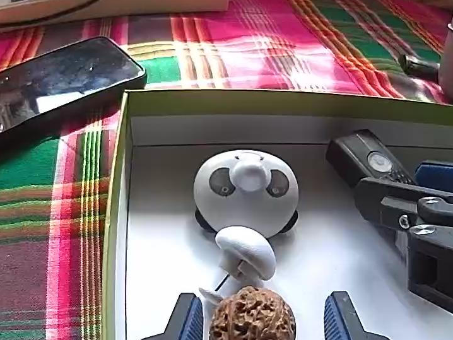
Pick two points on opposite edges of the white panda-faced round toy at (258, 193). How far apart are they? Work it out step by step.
True size ≈ 4.5 cm
Edge pixels: (193, 186), (298, 198)
Size in the image = sqrt((298 - 193)^2 + (198 - 186)^2) = 106 px
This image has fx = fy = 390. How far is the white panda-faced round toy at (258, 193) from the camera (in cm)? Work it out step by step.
Distance = focal length * true size / size in the image = 390 * 4.5 / 106 = 16.6 cm
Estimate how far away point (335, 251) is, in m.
0.17
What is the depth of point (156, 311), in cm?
13.9
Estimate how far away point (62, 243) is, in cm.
15.2
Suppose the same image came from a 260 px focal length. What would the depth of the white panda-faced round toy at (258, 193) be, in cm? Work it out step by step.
Distance = focal length * true size / size in the image = 260 * 4.5 / 106 = 11.0 cm
